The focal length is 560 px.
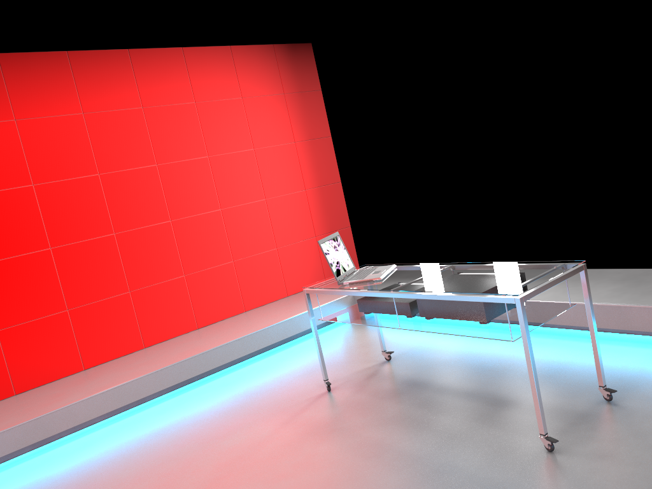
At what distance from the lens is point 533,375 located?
235 cm

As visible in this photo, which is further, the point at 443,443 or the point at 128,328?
the point at 128,328

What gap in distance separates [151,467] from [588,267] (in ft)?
10.8

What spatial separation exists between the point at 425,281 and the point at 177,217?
9.22 ft

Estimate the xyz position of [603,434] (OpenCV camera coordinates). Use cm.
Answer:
(119, 81, 242)

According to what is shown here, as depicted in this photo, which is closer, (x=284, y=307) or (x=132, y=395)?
(x=132, y=395)

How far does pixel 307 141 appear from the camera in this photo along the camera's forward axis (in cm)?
590

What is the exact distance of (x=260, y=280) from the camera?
18.0 feet

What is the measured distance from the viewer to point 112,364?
14.7 feet

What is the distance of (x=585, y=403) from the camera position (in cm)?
272

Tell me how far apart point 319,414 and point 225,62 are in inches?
140

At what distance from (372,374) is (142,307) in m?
2.17

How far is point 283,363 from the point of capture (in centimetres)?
438

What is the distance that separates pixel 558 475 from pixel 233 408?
210 cm

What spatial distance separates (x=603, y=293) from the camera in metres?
3.54

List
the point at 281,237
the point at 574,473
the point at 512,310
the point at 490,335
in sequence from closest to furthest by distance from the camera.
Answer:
1. the point at 574,473
2. the point at 490,335
3. the point at 512,310
4. the point at 281,237

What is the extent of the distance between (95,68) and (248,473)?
3.51 metres

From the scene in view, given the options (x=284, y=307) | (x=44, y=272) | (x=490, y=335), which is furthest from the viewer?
(x=284, y=307)

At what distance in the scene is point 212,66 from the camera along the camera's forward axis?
5272mm

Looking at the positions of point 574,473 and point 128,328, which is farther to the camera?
point 128,328

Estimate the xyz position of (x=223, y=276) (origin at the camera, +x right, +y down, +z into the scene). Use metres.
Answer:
(-0.95, 0.29, 5.26)

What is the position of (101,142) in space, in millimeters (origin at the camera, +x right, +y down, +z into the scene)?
(-1843, -839, 4636)

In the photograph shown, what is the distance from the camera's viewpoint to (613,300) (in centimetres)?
337
